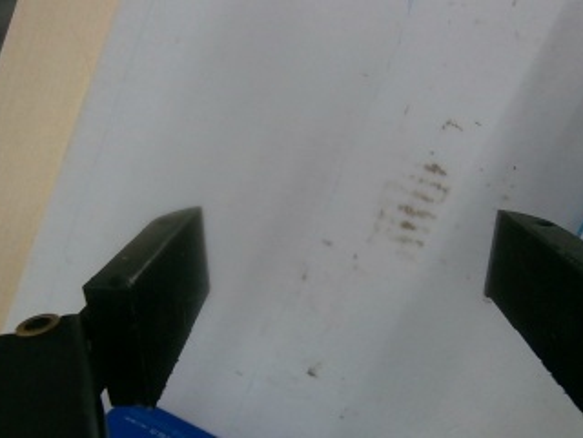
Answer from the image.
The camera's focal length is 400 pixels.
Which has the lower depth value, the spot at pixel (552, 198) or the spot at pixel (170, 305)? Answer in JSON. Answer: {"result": "spot at pixel (170, 305)"}
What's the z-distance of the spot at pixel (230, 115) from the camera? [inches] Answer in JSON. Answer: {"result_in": 11.7}
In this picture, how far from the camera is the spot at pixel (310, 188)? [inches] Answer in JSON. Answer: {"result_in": 11.6}
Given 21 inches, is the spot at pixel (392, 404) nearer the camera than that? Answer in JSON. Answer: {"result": true}
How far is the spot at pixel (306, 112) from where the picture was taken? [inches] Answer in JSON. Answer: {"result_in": 11.5}
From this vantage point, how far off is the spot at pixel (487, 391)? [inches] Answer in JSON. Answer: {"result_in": 11.4}
